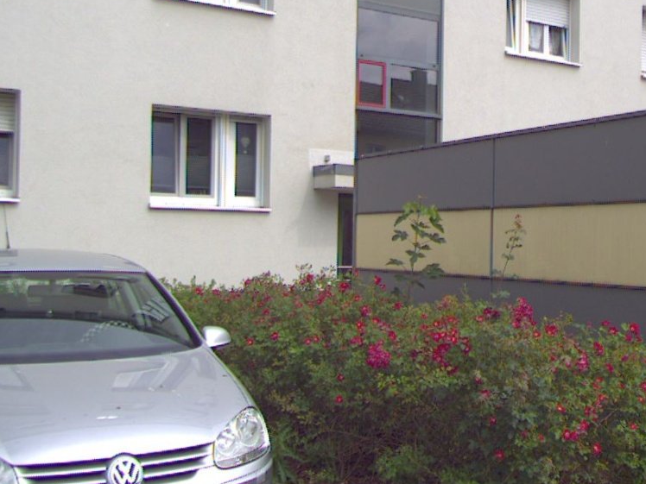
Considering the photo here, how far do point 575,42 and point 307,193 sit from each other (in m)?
6.17

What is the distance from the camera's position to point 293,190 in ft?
41.5

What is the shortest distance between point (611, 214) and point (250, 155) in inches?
306

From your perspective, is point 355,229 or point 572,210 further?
point 355,229

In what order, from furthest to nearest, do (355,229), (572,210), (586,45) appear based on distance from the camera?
(586,45), (355,229), (572,210)

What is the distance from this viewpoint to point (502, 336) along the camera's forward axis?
4.49m

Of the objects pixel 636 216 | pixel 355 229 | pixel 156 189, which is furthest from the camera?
pixel 156 189

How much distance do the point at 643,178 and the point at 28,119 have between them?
812cm

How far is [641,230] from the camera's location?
5.33 meters

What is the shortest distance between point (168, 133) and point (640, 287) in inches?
324

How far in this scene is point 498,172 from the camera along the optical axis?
661 centimetres

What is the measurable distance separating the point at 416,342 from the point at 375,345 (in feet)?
0.82

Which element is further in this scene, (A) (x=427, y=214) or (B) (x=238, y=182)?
(B) (x=238, y=182)

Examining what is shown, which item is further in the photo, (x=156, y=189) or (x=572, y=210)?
(x=156, y=189)

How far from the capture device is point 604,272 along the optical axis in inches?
221

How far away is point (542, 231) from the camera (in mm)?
6152

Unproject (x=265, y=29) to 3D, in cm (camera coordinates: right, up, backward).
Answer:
(-81, 297, -1242)

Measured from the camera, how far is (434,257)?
24.2 ft

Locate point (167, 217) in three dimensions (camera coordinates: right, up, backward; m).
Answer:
(-2.08, 0.33, -11.81)

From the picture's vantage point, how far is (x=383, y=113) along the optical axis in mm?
16193

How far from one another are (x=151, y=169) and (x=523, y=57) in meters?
6.78

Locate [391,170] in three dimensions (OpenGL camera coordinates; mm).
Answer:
(675, 663, -8142)

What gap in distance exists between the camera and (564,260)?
5957 millimetres
